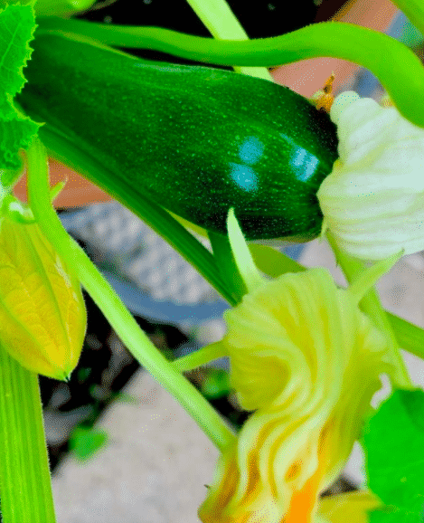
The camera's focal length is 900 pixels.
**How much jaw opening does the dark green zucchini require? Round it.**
2 inches.

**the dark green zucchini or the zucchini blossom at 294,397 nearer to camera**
The zucchini blossom.

